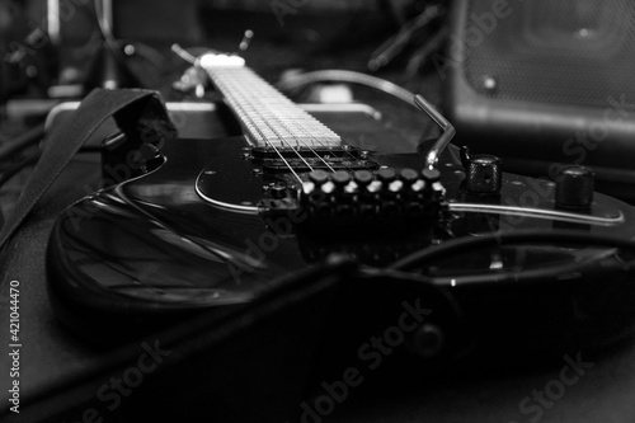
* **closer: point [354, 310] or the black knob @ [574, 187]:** Point [354, 310]
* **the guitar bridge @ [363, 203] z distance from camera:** 48.9 centimeters
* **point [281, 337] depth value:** 43.2 centimeters
